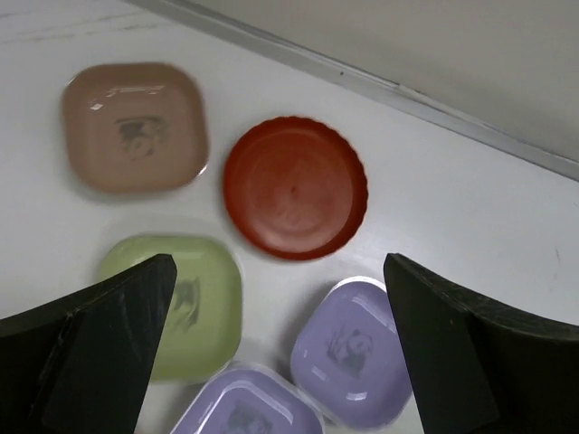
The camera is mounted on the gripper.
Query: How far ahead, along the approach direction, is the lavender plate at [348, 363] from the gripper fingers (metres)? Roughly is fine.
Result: 0.05 m from the fingertips.
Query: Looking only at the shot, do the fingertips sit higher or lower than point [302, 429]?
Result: In the shot, the fingertips appear higher than point [302, 429].
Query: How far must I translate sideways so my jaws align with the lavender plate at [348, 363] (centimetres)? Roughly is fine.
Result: I'd say 7 cm right.
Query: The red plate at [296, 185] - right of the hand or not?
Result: yes
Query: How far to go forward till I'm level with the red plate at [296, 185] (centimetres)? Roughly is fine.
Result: Around 22 cm forward.
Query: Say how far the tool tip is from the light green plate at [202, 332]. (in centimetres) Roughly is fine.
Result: The gap is 27 cm.
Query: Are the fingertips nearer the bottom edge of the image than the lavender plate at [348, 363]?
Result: No.
